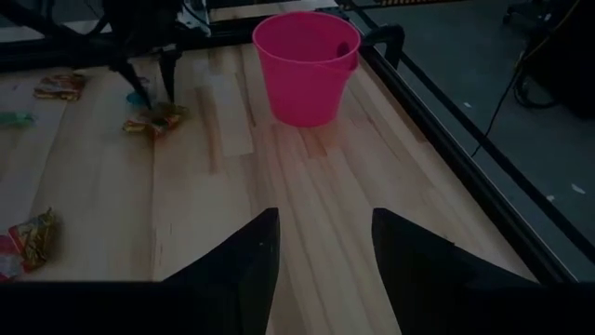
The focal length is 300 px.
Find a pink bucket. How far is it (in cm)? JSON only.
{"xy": [307, 42], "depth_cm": 47.2}
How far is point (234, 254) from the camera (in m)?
0.069
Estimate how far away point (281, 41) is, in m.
0.457
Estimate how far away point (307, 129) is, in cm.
45.3
